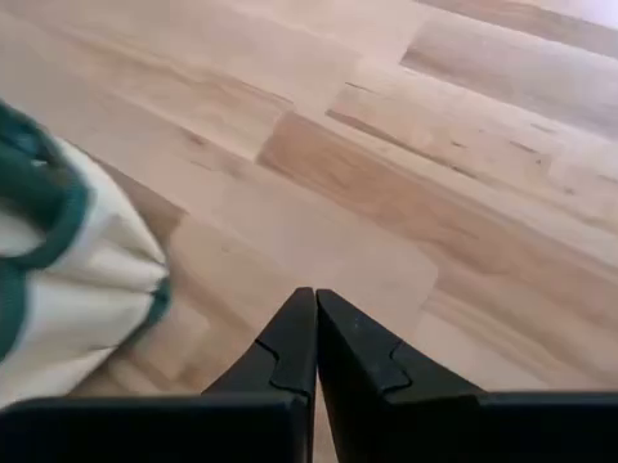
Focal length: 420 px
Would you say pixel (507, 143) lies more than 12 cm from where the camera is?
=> yes
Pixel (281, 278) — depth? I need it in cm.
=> around 21.7 cm
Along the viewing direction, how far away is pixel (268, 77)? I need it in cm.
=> around 25.7 cm
